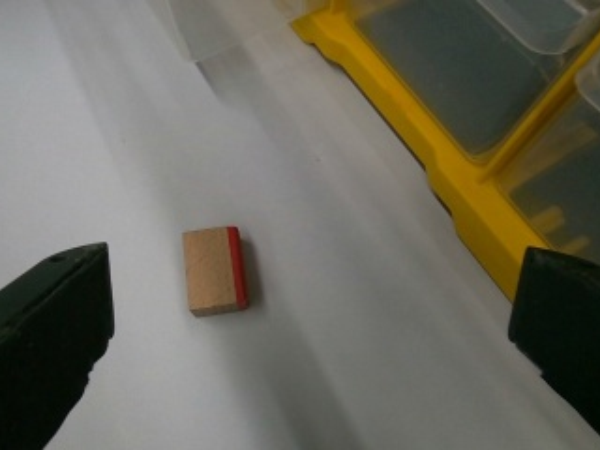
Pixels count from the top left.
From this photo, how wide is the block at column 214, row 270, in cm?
Roughly 2.5 cm
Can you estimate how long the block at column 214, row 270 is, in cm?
Roughly 3.7 cm
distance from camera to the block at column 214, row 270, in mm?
Roughly 173 mm
